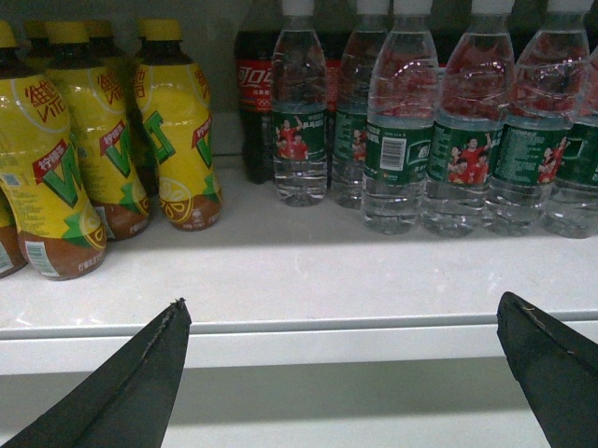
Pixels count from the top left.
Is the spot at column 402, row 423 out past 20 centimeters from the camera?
yes
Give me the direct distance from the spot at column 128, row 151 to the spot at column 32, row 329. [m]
Straight line: 0.178 meters.
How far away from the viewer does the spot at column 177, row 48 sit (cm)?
Approximately 34.6 centimeters.
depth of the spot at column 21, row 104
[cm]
About 26.4 centimeters.
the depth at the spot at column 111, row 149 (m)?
Maybe 0.349 meters.
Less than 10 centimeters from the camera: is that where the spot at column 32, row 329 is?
no
